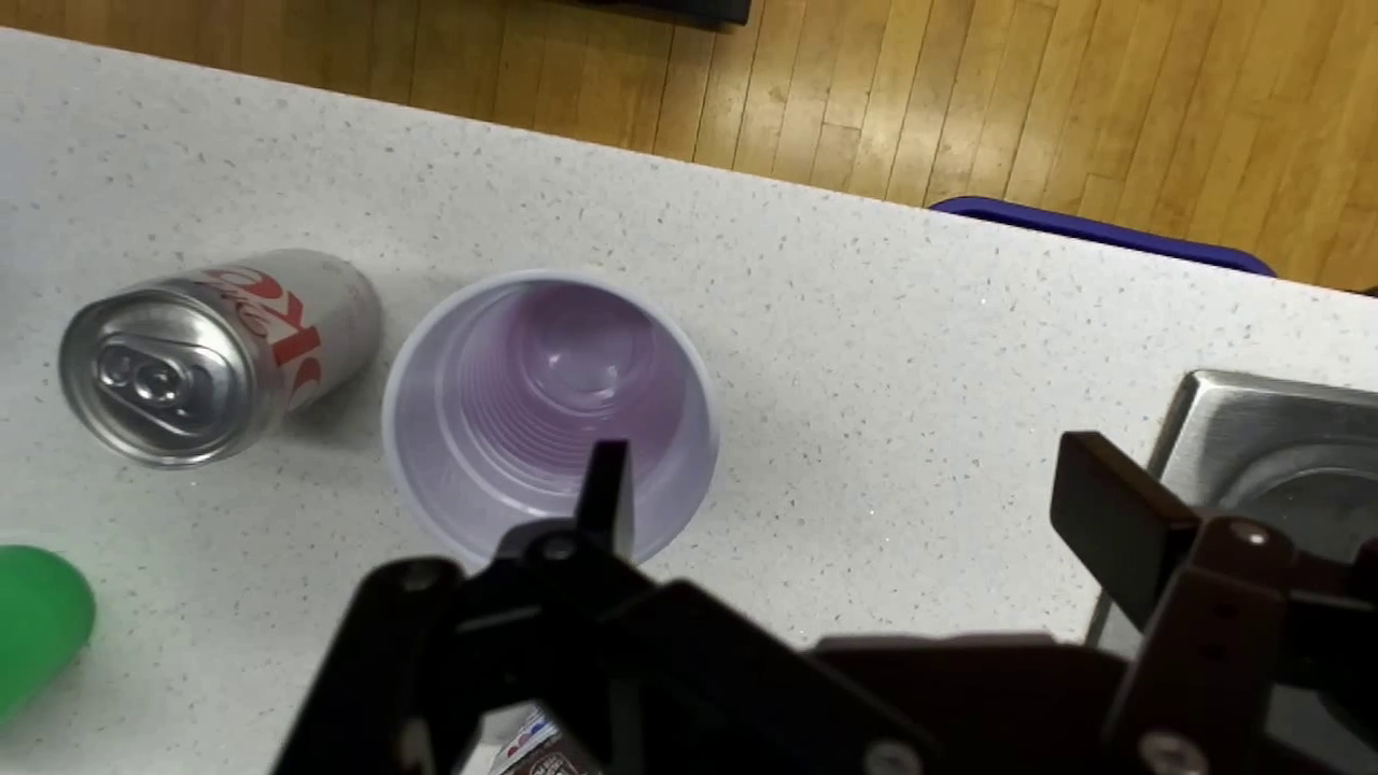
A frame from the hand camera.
### which one closer to camera, the green cup @ (45, 590) or the silver soda can @ (212, 348)?
silver soda can

### How far apart are the silver soda can @ (212, 348) and the purple cup @ (543, 367) in real space, point to point (centimetres)? A rough figure will do. Just the number.
13

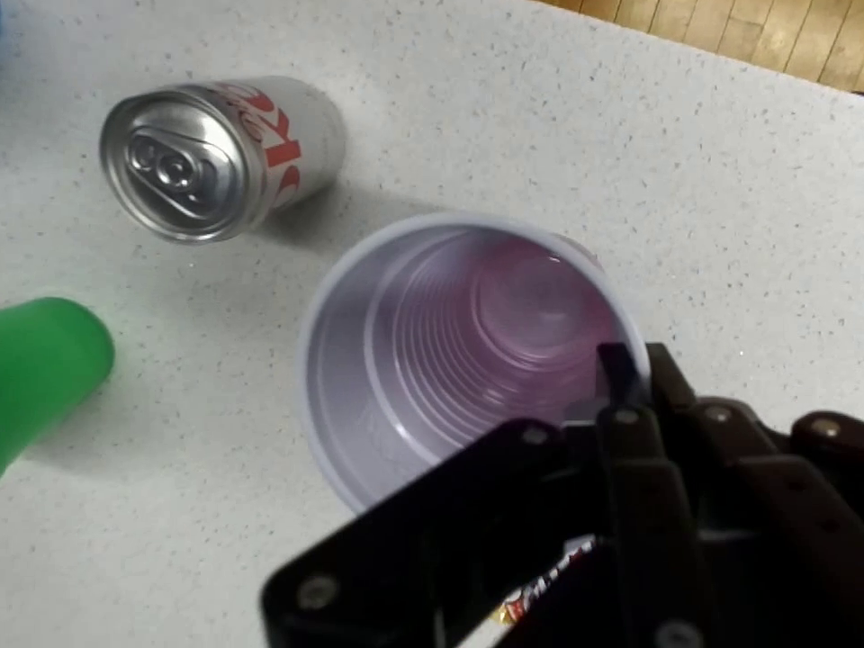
### which one closer to camera, the silver soda can @ (223, 149) or the green cup @ (23, 358)?
silver soda can

### How far apart are the silver soda can @ (223, 149) and the green cup @ (23, 358) in real space, point to point (centimetres)? A rough figure will do. Just the number.
18

